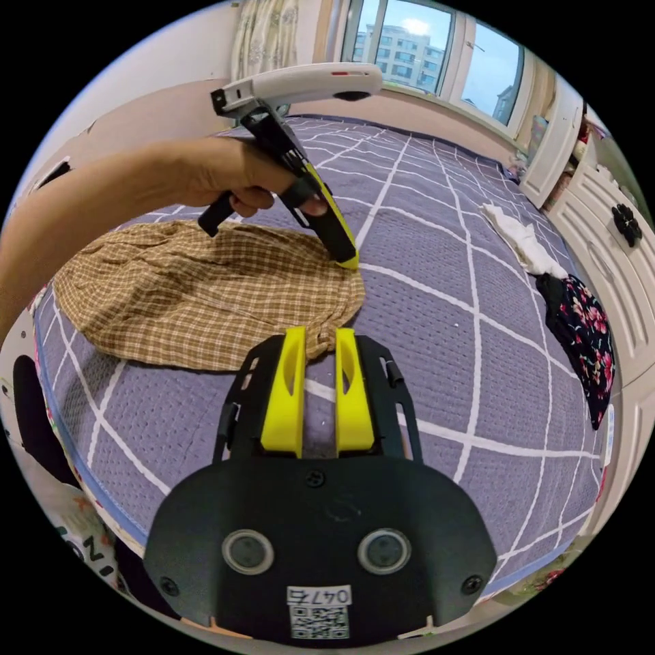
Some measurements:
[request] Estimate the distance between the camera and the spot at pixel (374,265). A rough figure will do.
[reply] Its depth is about 24 cm.
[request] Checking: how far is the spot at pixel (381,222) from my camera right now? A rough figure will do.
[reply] Approximately 30 cm.
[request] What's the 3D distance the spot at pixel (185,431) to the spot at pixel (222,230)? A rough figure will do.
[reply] About 25 cm, straight-line.
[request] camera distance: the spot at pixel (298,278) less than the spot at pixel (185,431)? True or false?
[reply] false
